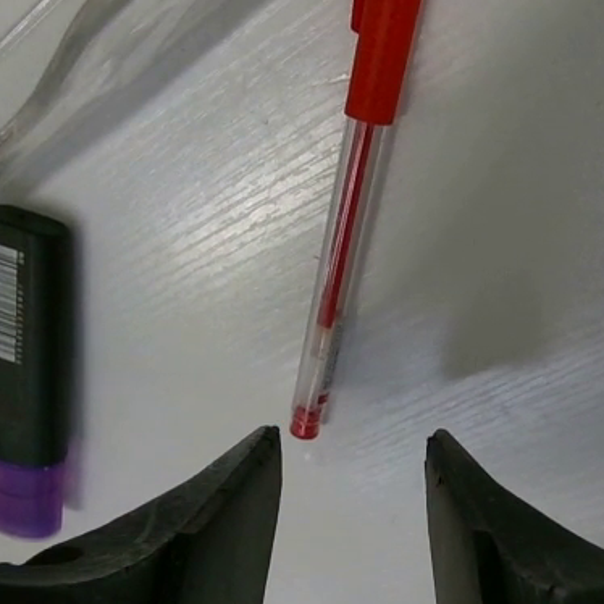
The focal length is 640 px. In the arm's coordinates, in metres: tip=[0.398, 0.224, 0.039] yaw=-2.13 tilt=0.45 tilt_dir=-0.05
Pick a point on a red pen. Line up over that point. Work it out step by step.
Red pen: pixel (385, 13)
Going straight down, the gripper lands at: (373, 398)
Offset right in the picture ≈ 0.004 m
Offset up in the picture ≈ 0.090 m
Picture right, in the arm's axes = (cos(yaw), sin(yaw)) = (cos(-2.13), sin(-2.13)) = (-0.531, -0.848)
Picture up, in the arm's axes = (-sin(yaw), cos(yaw)) = (0.848, -0.531)
Move = offset right × picture right + offset up × picture up = 0.004 × (-0.531, -0.848) + 0.090 × (0.848, -0.531) = (0.074, -0.051) m
Goal = tip + move = (0.398, 0.224) + (0.074, -0.051) = (0.472, 0.173) m
Length of the move = √(0.074² + (-0.051)²) = 0.090 m
Lined up before the move (within 0.02 m)? 0.090 ≥ 0.02, so no
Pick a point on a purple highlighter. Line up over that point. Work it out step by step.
Purple highlighter: pixel (23, 247)
Going straight down, the gripper lands at: (373, 398)
Offset right in the picture ≈ -0.085 m
Offset up in the picture ≈ 0.040 m
Picture right, in the arm's axes = (cos(yaw), sin(yaw)) = (cos(-2.13), sin(-2.13)) = (-0.531, -0.848)
Picture up, in the arm's axes = (-sin(yaw), cos(yaw)) = (0.848, -0.531)
Move = offset right × picture right + offset up × picture up = -0.085 × (-0.531, -0.848) + 0.040 × (0.848, -0.531) = (0.079, 0.051) m
Goal = tip + move = (0.398, 0.224) + (0.079, 0.051) = (0.477, 0.275) m
Length of the move = √(0.079² + 0.051²) = 0.094 m
Lined up before the move (within 0.02 m)? 0.094 ≥ 0.02, so no
